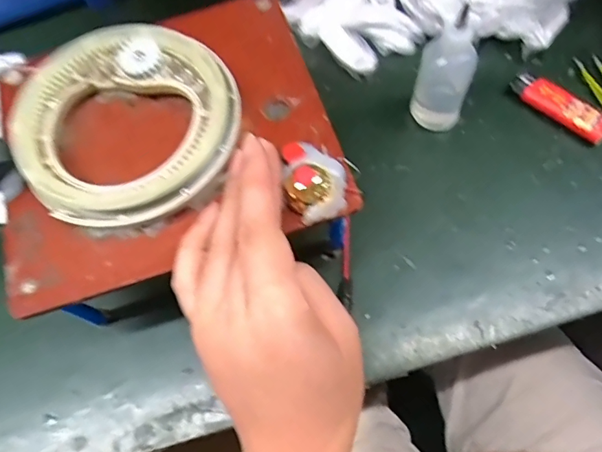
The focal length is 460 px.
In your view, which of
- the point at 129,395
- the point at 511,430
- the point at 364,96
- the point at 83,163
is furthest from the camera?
the point at 511,430

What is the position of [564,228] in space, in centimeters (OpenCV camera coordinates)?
(19.2, 0.2, 33.5)

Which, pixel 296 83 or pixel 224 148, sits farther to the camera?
pixel 296 83

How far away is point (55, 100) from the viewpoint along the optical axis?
0.28m

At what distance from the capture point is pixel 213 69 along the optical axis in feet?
0.91

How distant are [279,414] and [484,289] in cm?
18.1

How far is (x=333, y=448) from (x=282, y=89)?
20.8cm

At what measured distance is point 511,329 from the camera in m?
0.31

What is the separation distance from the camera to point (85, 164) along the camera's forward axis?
0.28 metres

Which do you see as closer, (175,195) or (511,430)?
(175,195)

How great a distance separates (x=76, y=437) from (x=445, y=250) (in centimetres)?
28.2

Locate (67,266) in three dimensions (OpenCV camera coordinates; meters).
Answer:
(-0.129, 0.022, 0.254)

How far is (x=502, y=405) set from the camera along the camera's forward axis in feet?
1.52

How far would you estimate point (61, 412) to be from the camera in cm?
31.0

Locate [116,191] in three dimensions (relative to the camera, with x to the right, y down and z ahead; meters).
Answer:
(-0.099, -0.019, 0.245)

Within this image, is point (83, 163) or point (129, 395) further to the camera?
point (129, 395)

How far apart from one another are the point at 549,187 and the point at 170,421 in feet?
1.05

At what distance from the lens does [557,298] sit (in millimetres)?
314

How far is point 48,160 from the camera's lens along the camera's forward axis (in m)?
0.26

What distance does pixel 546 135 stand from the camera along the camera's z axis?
0.36 metres

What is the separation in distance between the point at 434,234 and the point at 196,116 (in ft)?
0.62

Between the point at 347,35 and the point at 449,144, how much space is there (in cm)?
13.3

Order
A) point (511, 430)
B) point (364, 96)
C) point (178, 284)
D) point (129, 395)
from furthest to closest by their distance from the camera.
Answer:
point (511, 430), point (364, 96), point (129, 395), point (178, 284)
